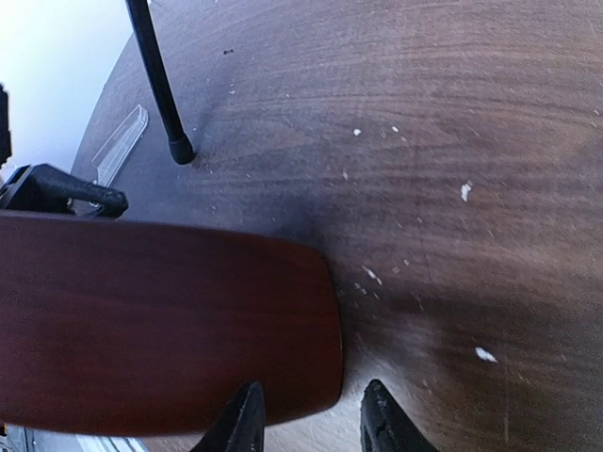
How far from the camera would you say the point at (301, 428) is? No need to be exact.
Depth: 0.14 meters.
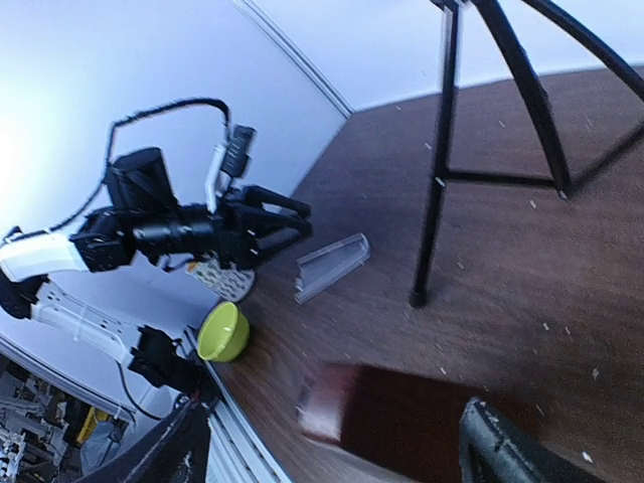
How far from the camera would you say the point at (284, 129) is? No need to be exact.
Depth: 0.85 meters.
